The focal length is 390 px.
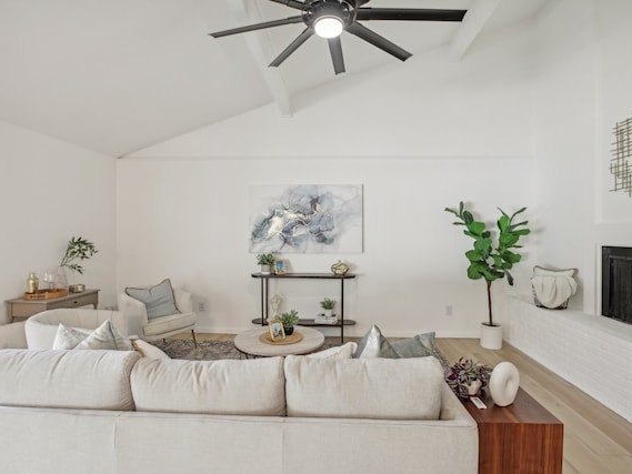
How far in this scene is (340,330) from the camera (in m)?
5.14

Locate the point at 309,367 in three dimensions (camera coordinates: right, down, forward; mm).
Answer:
(-26, 521, 1572)

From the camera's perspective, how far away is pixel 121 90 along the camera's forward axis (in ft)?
12.3

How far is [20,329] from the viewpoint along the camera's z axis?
362 centimetres

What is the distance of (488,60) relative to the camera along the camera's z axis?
5.00 m

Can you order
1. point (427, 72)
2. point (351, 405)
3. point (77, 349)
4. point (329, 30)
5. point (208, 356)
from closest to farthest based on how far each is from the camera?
point (351, 405)
point (77, 349)
point (329, 30)
point (208, 356)
point (427, 72)

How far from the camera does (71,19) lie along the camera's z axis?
2667 millimetres

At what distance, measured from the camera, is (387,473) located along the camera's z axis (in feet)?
4.69

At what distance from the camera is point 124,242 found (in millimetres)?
5373

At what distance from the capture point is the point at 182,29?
125 inches

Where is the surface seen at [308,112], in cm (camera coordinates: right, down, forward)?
(-10, -162, 513)

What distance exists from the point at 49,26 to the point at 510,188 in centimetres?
490

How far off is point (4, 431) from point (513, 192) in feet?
17.1

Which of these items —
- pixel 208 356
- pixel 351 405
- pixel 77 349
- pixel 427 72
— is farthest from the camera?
pixel 427 72

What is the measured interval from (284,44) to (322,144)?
1.47 meters

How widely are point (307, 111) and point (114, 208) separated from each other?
2.87 m

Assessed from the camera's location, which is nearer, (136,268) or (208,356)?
(208,356)

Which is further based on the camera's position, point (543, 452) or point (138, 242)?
point (138, 242)

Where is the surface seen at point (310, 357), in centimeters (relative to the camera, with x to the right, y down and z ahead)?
(-2, 51, 168)

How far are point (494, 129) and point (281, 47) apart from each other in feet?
9.47

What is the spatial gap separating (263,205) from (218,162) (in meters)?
0.84

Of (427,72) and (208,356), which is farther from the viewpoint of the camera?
(427,72)

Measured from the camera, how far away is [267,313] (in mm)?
5152
